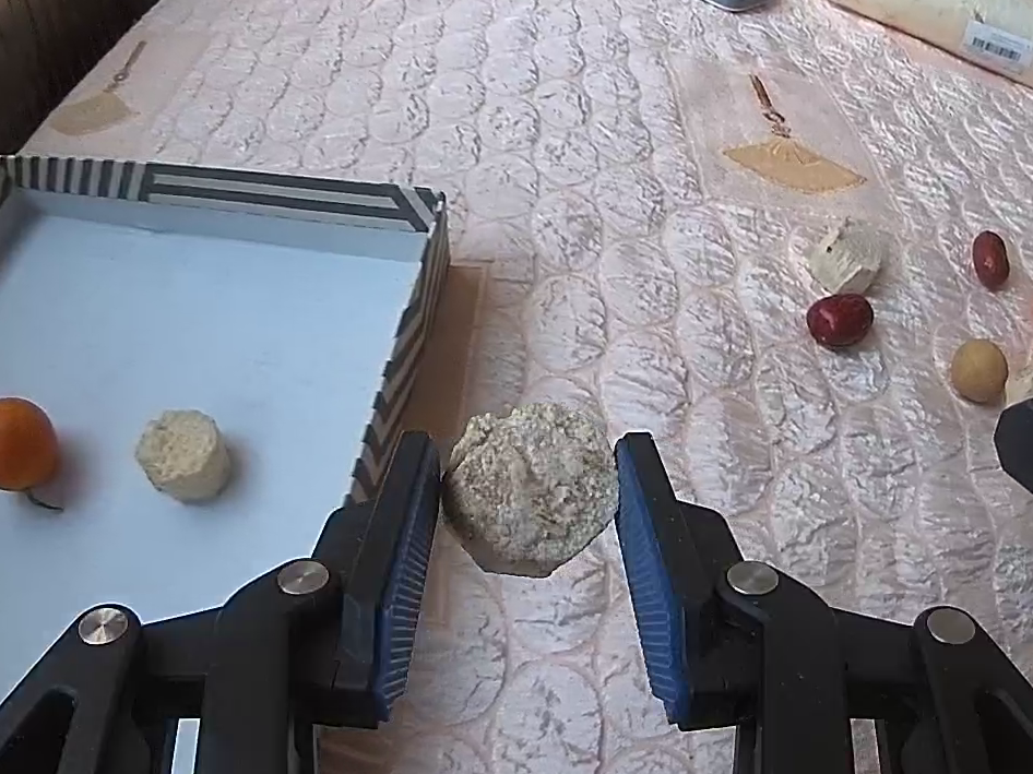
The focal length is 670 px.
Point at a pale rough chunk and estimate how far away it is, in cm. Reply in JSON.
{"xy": [527, 475], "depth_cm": 11.3}
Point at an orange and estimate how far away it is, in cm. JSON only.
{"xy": [12, 440], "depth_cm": 16.5}
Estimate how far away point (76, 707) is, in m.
0.051
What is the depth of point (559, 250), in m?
0.264
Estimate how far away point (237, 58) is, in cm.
36.4
